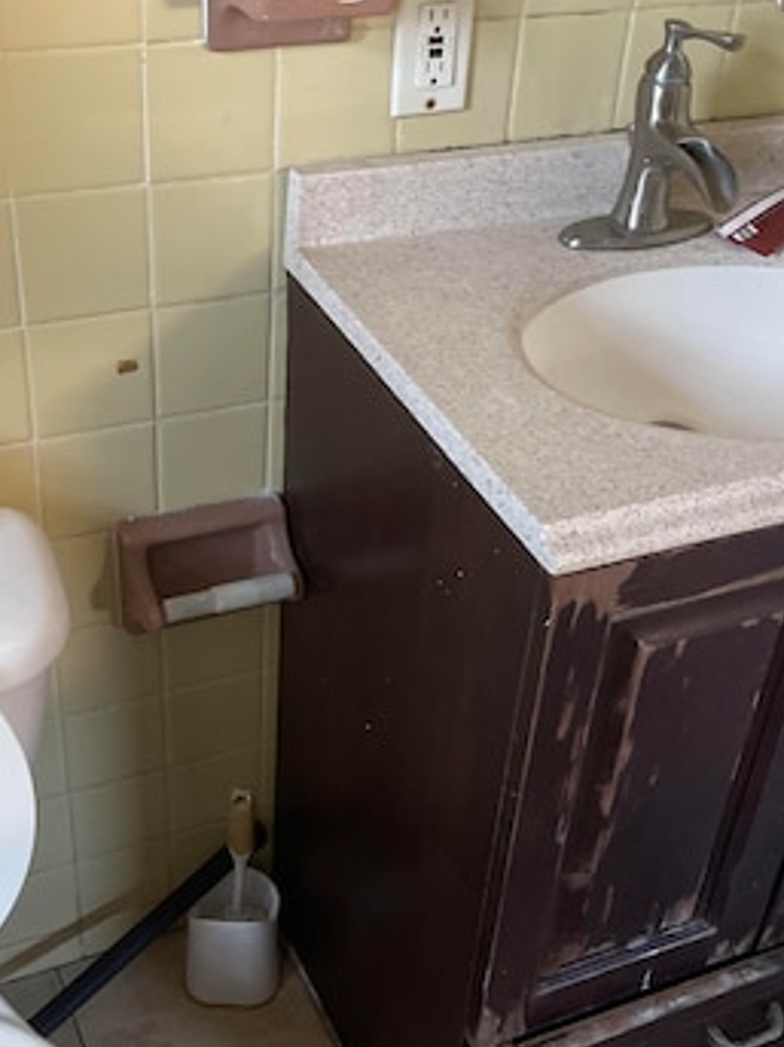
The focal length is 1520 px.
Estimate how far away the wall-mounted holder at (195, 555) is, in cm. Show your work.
Edge pixels: (116, 580), (292, 546)
Physical size ≈ 17.6 cm
Size in the image = √((292 − 116)² + (580 − 546)²) = 179 px
Distance from the camera = focal length × physical size ÷ size in the image = 1520 × 17.6 ÷ 179 = 149.5 cm
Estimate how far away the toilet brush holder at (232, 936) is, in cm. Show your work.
Edge pixels: (234, 869), (234, 1007)
Physical size ≈ 15.9 cm
Size in the image = 1007 − 869 = 138 px
Distance from the camera = focal length × physical size ÷ size in the image = 1520 × 15.9 ÷ 138 = 175.1 cm
